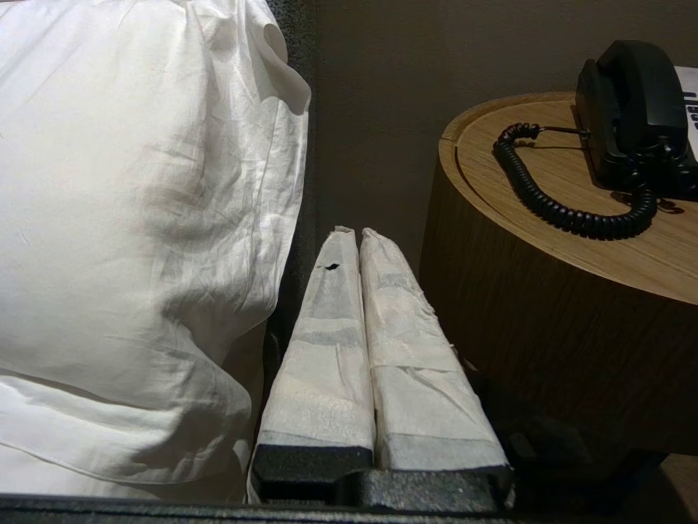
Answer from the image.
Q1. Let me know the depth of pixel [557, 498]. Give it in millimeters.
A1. Around 773 mm.

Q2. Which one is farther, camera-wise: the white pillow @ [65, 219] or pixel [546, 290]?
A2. Pixel [546, 290].

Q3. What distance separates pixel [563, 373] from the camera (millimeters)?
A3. Around 382 mm.

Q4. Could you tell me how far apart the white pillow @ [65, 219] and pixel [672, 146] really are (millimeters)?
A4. Around 448 mm.

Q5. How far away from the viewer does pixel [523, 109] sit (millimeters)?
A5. Around 553 mm.

